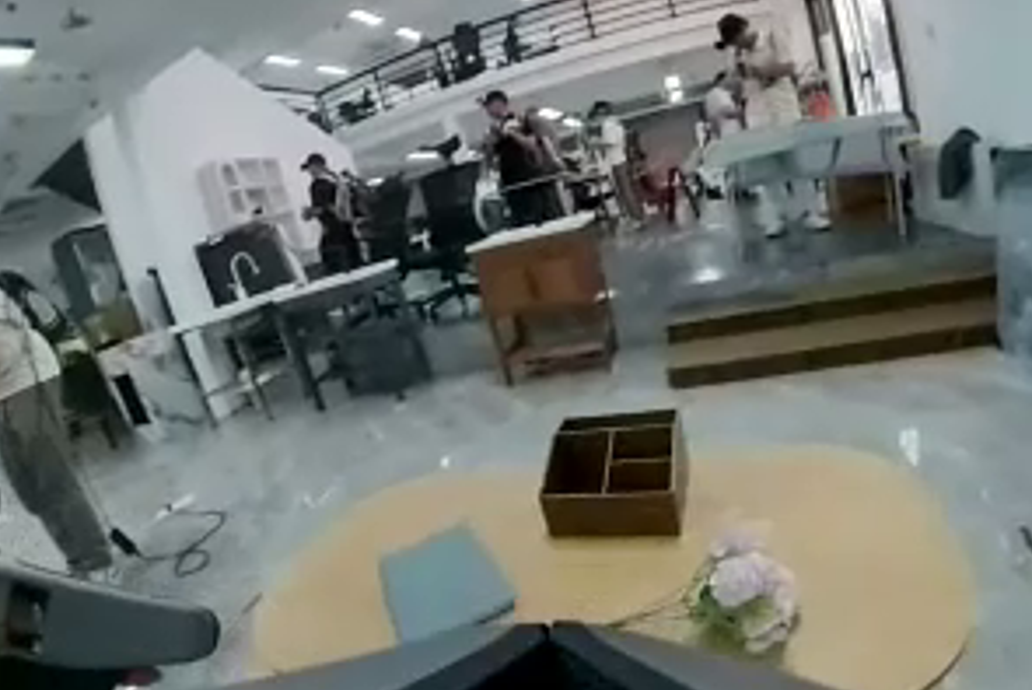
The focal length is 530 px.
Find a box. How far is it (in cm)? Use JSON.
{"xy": [617, 478], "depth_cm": 72.9}
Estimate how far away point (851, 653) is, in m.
0.432
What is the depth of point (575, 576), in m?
0.651
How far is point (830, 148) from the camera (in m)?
2.900
